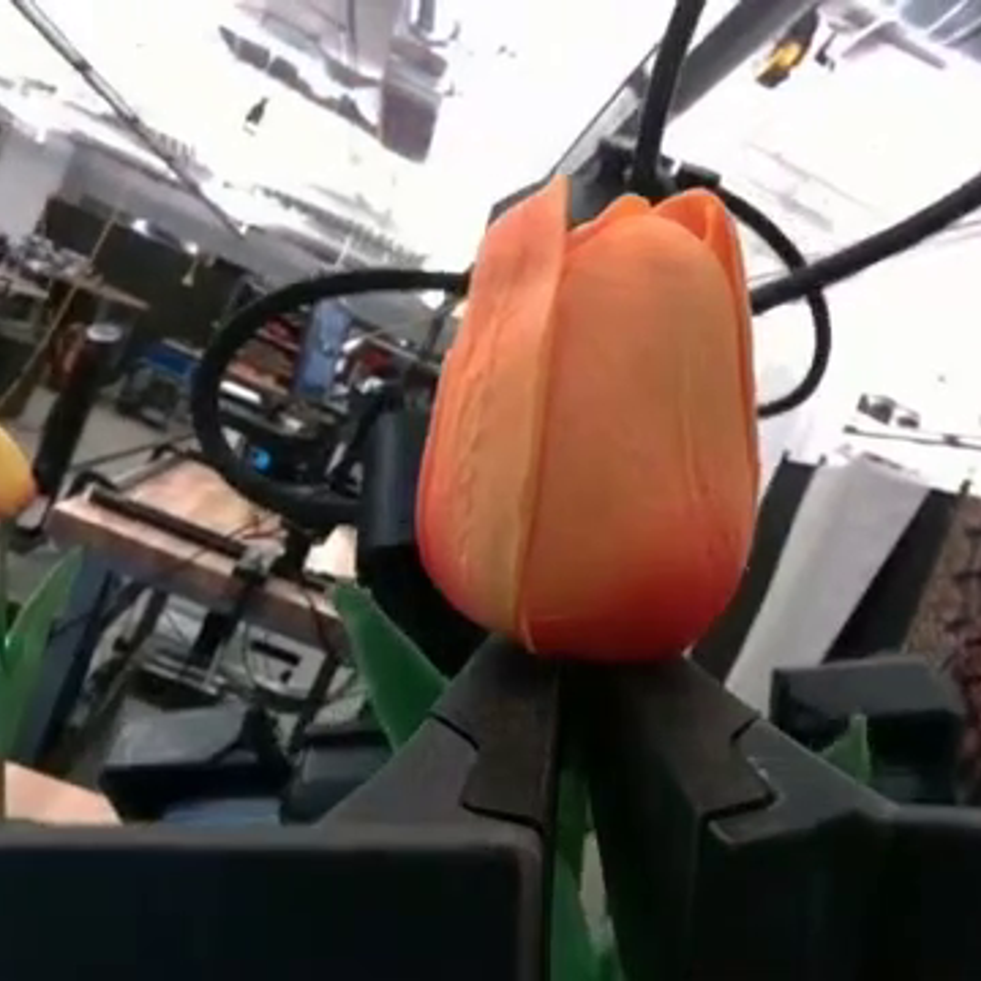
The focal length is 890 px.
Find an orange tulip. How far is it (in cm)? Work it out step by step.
Pixel: (589, 450)
Endpoints: (435, 405), (755, 436)
Size in pixels = sqrt((755 - 435)^2 + (436 - 405)^2) = 321 px
Real size ≈ 3.4 cm
Distance = focal length * real size / size in pixels = 890 * 3.4 / 321 = 9.4 cm
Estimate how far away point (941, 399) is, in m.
4.52
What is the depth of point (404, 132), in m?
5.06
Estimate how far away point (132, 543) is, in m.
1.54
